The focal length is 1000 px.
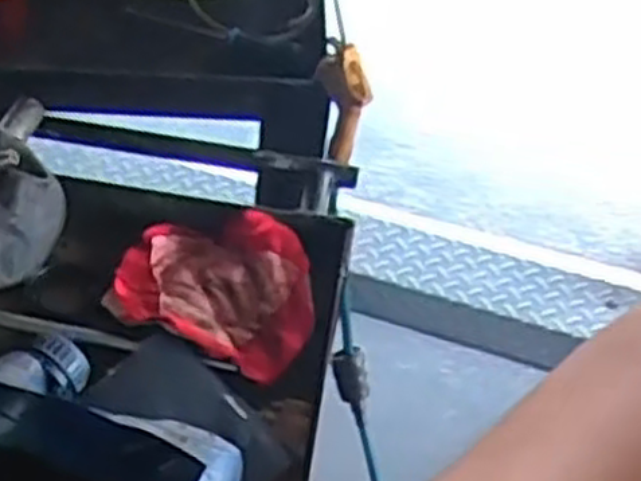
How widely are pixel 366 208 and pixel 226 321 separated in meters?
1.14

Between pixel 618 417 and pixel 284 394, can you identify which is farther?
pixel 284 394

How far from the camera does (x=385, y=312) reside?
1.75 m

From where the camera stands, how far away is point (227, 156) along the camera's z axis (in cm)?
85.9

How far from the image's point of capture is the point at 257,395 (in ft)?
2.31

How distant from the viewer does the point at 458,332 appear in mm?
1741

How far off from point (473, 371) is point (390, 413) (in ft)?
0.54

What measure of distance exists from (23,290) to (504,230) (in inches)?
50.83

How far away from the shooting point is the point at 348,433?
1.18 metres

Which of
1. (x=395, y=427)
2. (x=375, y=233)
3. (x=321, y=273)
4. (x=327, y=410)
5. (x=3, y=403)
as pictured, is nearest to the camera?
(x=3, y=403)

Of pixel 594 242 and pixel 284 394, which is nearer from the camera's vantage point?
pixel 284 394

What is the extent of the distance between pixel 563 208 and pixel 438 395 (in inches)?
19.45

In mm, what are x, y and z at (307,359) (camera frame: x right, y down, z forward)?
(-10, 88, 736)

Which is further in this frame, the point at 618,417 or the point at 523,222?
the point at 523,222

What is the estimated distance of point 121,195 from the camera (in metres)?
0.79

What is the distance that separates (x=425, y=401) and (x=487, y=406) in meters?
0.10

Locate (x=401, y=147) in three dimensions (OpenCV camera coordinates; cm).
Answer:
(15.9, -18.6, 202.4)

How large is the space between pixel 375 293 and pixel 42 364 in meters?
1.17

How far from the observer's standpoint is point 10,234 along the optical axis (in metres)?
0.73

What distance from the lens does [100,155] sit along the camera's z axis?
86.7 centimetres

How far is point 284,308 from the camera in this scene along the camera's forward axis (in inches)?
29.50

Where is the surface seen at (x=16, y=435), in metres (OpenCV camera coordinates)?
(-0.203, 0.131, 0.647)

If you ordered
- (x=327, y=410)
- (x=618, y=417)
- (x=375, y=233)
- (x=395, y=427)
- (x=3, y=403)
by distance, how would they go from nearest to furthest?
1. (x=618, y=417)
2. (x=3, y=403)
3. (x=327, y=410)
4. (x=395, y=427)
5. (x=375, y=233)
